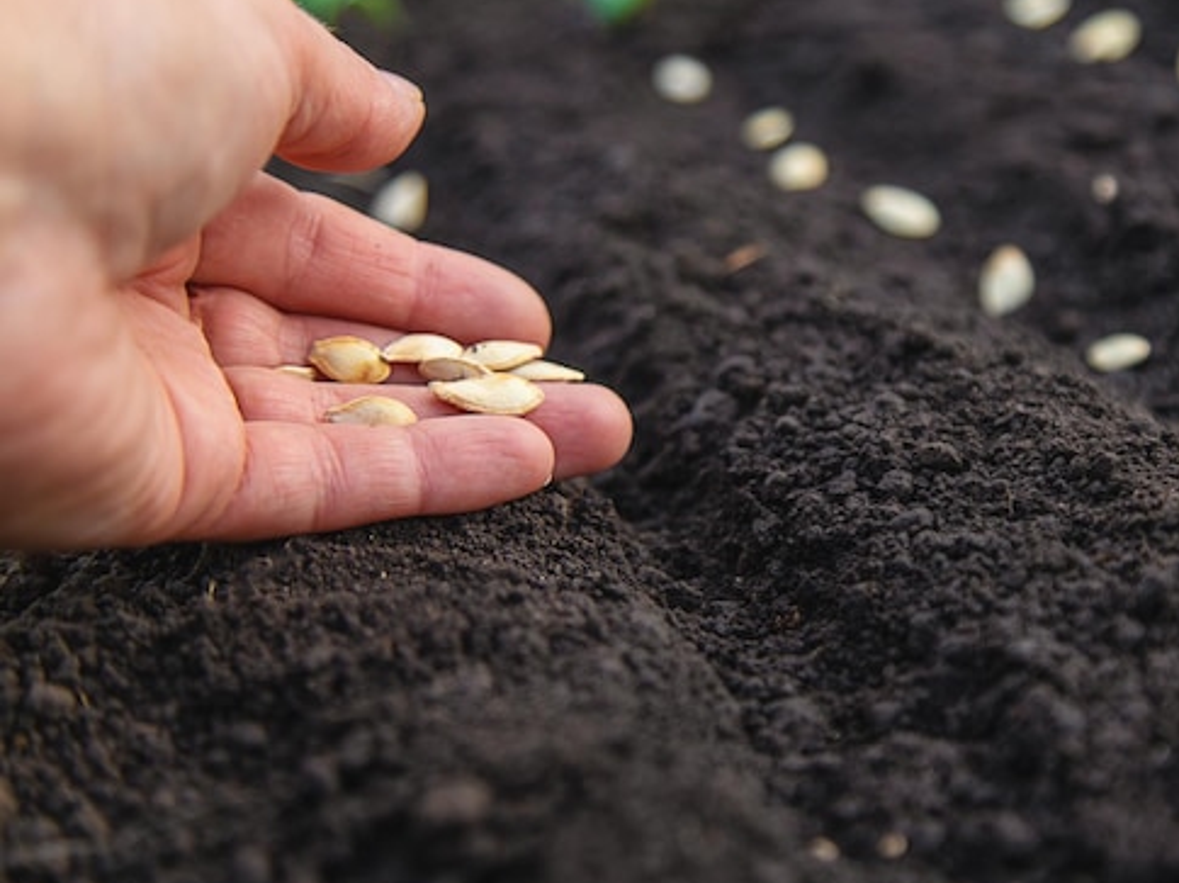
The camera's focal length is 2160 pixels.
The longest visible dimension of the white seed at x=489, y=395 is 0.02 meters.
